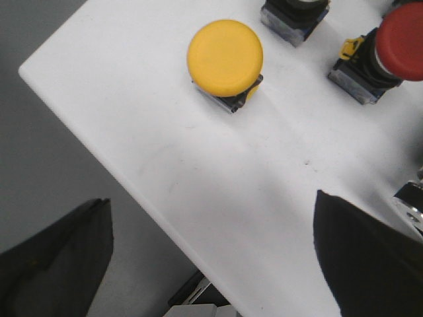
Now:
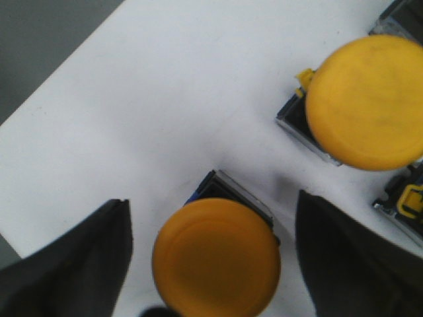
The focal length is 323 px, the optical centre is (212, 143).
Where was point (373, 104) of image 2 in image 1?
out of view
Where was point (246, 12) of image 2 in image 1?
out of view
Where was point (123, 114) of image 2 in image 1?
[148, 18]
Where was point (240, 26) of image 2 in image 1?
out of view
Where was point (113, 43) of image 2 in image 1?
out of view
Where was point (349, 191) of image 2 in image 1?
[311, 68]
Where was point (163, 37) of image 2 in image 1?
out of view
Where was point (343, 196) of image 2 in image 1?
[307, 72]
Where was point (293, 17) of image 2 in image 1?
out of view
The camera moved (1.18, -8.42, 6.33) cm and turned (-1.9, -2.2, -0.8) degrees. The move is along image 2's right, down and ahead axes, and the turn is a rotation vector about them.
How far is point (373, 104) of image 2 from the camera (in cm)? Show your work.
Match in image 1: out of view, so can't triangulate
Depth ≈ 9.0 cm
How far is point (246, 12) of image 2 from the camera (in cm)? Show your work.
Match in image 1: out of view, so can't triangulate
Depth ≈ 16.8 cm
